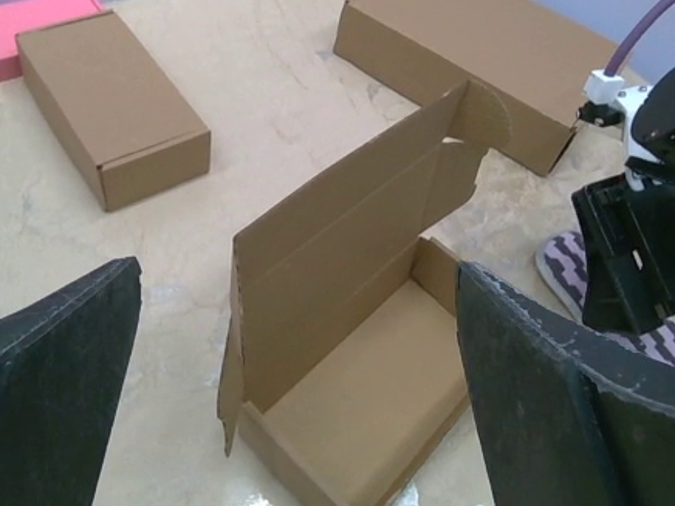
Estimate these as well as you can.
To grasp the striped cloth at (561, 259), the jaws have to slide right.
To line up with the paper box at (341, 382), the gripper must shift right.
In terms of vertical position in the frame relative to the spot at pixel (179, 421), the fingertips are further up.
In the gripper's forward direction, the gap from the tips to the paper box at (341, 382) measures 8.7cm.
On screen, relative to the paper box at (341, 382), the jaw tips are higher.
